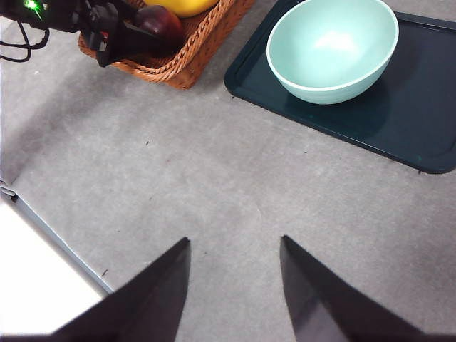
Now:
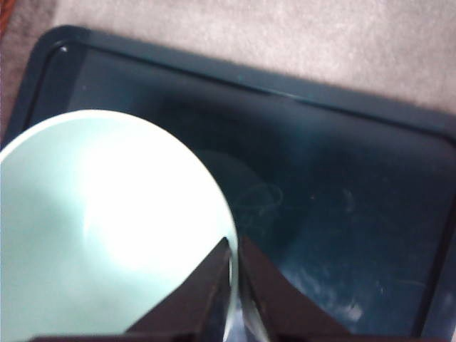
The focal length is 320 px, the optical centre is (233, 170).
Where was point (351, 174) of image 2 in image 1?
[442, 54]
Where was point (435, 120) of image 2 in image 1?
out of view
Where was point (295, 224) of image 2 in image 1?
[408, 74]
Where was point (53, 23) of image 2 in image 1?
out of view
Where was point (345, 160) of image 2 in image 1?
[439, 49]
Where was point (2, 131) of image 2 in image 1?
[249, 35]
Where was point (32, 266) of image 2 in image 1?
[283, 59]
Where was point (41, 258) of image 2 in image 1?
[285, 60]
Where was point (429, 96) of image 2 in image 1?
out of view
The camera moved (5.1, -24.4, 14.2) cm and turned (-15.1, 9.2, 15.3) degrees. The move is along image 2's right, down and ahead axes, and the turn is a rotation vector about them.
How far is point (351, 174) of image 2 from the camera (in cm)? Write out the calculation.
Same point in image 1: (442, 54)
Lens distortion: small
Without the rotation = (442, 54) rotated by (15.1, -9.2, -15.3) degrees = (351, -90)
Parallax in y = -90 - 174 = -264 px
Pixels from centre = -90 - 170 = -260 px
Depth = (focal length × move down - pixels from centre × move ahead) / parallax = (320 × (-24.4) - (-260) × 14.2) / (-264) = (-7808 - (-3692)) / (-264) = -4116 / (-264) = 15.6 cm
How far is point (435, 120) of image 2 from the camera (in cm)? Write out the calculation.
Same point in image 1: out of view, so can't triangulate
Depth ≈ 14.8 cm
